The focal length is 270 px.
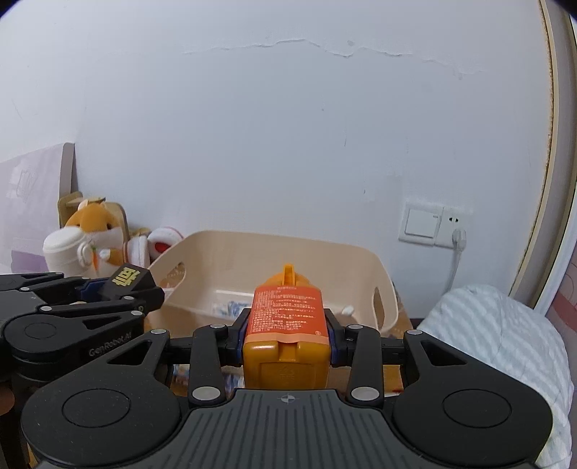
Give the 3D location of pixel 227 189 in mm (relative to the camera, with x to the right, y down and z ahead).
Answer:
(-116, -127, 510)

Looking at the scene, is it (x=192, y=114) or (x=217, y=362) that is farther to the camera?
(x=192, y=114)

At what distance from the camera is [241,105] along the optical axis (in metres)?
0.44

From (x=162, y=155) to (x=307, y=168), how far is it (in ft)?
0.98

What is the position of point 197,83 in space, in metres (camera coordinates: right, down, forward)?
(-0.170, -0.325, 0.420)

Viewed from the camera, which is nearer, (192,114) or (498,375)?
(498,375)

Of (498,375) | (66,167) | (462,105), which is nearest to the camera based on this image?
(498,375)

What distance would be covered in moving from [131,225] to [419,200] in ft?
2.10

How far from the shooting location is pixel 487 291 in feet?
1.25

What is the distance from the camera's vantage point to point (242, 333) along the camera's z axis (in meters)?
0.10

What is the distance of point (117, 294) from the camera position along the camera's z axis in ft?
0.55

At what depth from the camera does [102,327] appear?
0.11 metres

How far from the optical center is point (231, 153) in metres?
0.48

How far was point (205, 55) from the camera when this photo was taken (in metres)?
0.39

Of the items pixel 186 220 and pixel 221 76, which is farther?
pixel 186 220

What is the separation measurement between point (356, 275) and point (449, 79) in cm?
42.3

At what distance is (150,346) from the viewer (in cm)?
7.7

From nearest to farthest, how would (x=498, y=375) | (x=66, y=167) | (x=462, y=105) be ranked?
(x=498, y=375)
(x=462, y=105)
(x=66, y=167)

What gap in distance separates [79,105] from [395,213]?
77.9 centimetres

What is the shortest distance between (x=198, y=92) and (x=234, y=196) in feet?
0.74

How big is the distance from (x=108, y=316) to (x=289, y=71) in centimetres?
46.8

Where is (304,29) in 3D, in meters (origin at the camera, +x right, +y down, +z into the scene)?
(0.032, -0.406, 0.360)

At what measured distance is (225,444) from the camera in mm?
42
